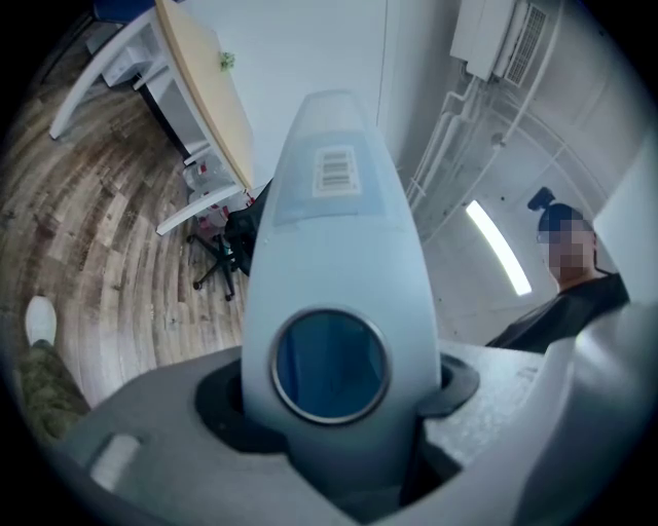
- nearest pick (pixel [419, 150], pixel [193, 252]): pixel [193, 252]
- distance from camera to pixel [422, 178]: 2193 millimeters
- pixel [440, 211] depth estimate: 3248 millimeters
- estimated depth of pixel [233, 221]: 1174 millimeters
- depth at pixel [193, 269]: 1089 millimeters
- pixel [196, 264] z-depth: 1145 millimeters
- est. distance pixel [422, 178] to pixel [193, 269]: 3262 millimeters
